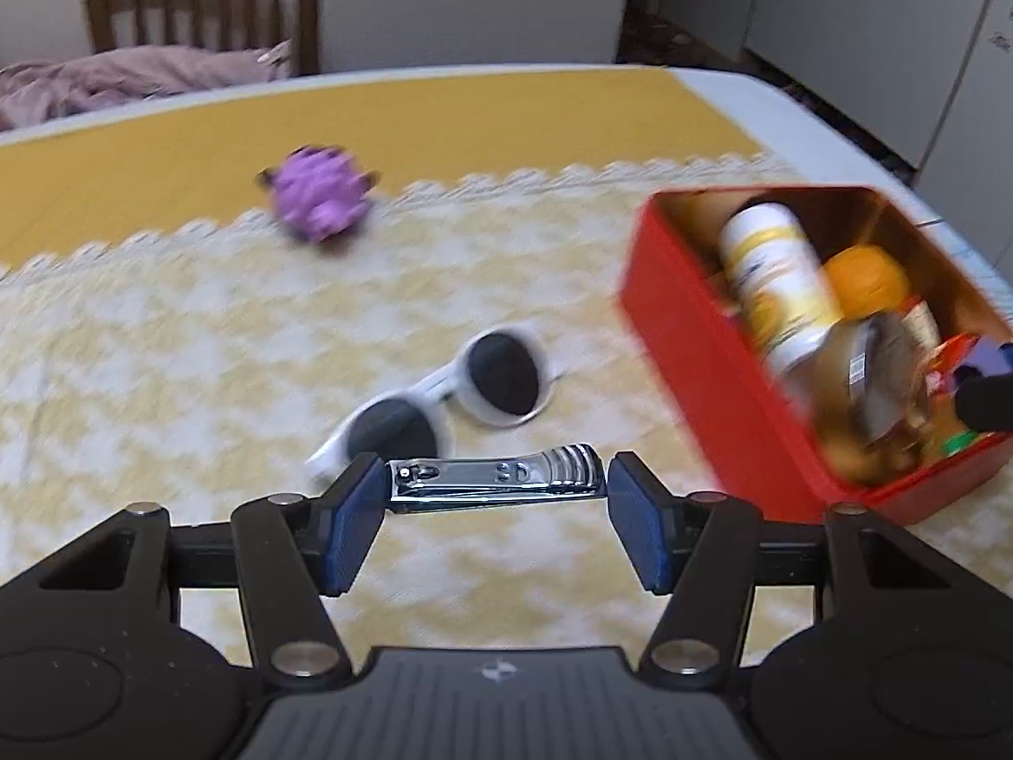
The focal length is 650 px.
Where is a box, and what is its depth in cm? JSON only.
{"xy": [702, 341], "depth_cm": 26.3}
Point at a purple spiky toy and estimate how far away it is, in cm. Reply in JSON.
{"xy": [321, 198], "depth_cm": 33.0}
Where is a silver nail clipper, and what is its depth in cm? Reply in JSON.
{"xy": [497, 483], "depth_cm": 15.3}
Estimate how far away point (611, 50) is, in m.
1.38
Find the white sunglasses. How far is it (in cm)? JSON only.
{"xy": [503, 375], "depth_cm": 28.0}
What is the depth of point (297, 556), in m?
0.08
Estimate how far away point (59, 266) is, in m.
0.32
